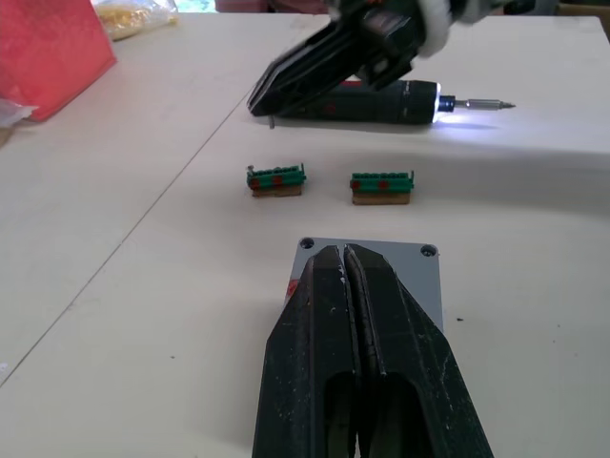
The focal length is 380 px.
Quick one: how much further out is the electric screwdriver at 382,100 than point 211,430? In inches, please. 6.1
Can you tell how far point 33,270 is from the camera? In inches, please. 11.5
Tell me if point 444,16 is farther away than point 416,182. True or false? false
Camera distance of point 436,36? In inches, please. 8.3
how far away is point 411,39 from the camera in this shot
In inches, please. 7.9
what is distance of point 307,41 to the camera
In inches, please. 9.3
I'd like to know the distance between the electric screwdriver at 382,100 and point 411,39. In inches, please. 5.8
